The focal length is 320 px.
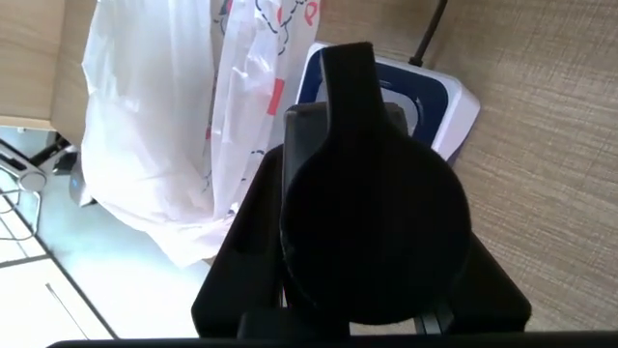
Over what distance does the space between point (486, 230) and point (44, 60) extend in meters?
0.695

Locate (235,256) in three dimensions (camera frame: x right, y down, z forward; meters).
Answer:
(-0.018, 0.022, 0.080)

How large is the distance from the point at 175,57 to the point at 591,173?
35.4 cm

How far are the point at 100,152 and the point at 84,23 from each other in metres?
0.329

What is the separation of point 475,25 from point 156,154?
0.979 ft

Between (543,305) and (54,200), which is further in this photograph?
(54,200)

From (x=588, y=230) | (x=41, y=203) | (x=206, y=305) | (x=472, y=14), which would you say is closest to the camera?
(x=206, y=305)

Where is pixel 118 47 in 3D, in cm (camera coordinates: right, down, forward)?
(-19.9, -13.0, 32.9)

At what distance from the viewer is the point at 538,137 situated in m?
0.182

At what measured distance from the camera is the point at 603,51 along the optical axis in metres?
0.167

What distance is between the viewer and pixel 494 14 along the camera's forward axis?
194 millimetres

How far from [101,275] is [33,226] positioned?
0.989 metres

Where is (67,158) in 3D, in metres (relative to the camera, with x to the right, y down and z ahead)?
(-1.259, -0.069, 1.635)

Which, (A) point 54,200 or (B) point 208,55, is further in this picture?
(A) point 54,200

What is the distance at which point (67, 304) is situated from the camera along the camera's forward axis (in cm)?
200.0

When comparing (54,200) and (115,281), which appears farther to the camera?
(54,200)

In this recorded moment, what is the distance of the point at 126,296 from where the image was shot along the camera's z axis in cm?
176.1

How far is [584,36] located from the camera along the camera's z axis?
171mm

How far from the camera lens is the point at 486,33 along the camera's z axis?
0.196m

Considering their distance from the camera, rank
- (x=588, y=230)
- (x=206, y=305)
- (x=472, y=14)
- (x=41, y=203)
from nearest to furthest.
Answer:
(x=206, y=305) < (x=588, y=230) < (x=472, y=14) < (x=41, y=203)

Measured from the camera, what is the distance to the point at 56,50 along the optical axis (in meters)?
0.541

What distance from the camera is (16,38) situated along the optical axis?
1.637 feet

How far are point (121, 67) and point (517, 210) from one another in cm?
37.7
